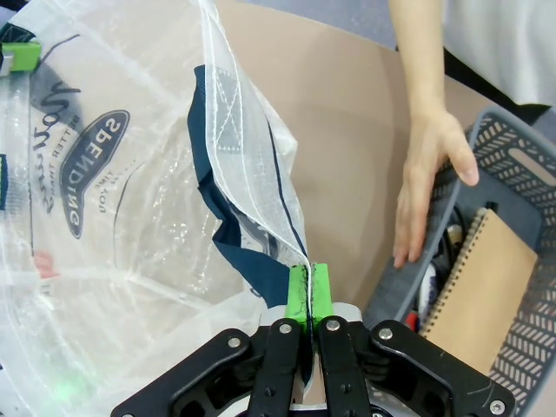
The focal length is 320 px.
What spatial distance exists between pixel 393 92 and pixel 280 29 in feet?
0.641

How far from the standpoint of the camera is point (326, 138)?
39.4 centimetres

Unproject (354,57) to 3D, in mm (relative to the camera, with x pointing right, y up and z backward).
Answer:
(104, 228, -410)

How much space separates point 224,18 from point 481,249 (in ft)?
1.672

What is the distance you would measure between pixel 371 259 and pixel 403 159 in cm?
13.6

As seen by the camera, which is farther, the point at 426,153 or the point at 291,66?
the point at 291,66

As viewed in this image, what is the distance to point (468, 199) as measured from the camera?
1.208ft

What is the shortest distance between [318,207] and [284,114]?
132mm

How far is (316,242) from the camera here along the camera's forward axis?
374 mm

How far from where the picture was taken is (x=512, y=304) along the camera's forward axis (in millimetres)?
338

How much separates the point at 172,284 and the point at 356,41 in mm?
429

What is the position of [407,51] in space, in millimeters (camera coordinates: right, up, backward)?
(142, 187, -309)

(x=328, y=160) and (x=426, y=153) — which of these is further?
(x=328, y=160)

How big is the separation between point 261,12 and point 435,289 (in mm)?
476

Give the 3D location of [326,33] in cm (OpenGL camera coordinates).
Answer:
(6.5, 27.3, -41.8)

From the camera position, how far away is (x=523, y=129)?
249 millimetres

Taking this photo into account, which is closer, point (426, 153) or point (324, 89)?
point (426, 153)

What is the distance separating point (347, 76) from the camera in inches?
16.02

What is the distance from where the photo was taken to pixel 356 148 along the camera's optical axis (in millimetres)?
389

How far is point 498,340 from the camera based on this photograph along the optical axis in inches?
13.02

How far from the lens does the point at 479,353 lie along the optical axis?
1.086 ft
